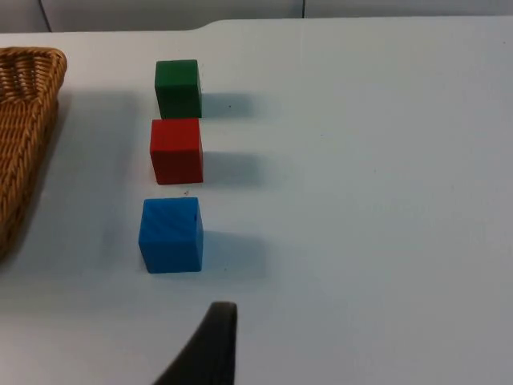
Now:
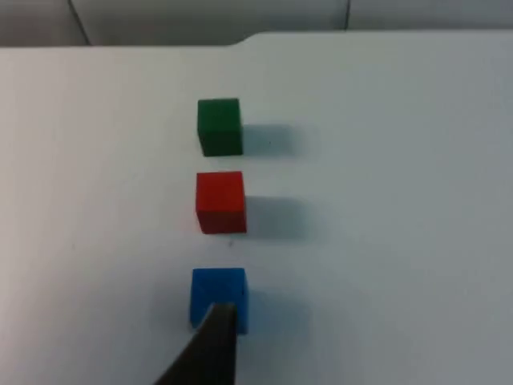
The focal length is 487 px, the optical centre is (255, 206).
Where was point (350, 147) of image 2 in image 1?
[308, 111]
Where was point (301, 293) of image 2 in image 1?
[258, 233]
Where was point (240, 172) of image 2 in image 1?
[196, 120]
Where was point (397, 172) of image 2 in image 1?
[353, 130]
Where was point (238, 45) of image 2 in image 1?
[199, 30]
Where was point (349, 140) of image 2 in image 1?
[306, 105]
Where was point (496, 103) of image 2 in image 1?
[446, 75]
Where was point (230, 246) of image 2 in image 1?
[186, 194]
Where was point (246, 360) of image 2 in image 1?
[199, 294]
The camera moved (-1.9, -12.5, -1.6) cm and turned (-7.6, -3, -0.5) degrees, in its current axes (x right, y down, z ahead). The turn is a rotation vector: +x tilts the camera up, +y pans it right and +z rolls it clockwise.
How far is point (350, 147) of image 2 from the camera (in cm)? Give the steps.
In image 1: (308, 111)
Lens distortion: small
With the camera's turn undone = (308, 111) rotated by (7.6, 3, 0.5) degrees = (338, 41)
Shift in y = 41 - 147 = -106 px
Pixels from centre = 41 - 206 = -165 px
Depth = (focal length × move down - pixels from centre × move ahead) / shift = (487 × (-12.5) - (-165) × (-1.6)) / (-106) = (-6087.5 - 264) / (-106) = -6351.5 / (-106) = 59.9 cm
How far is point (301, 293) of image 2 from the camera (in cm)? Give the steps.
In image 1: (258, 233)
Lens distortion: small
With the camera's turn undone = (258, 233) rotated by (7.6, 3, 0.5) degrees = (284, 168)
Shift in y = 168 - 293 = -125 px
Pixels from centre = 168 - 206 = -38 px
Depth = (focal length × move down - pixels from centre × move ahead) / shift = (487 × (-12.5) - (-38) × (-1.6)) / (-125) = (-6087.5 - 60.8) / (-125) = -6148.3 / (-125) = 49.2 cm
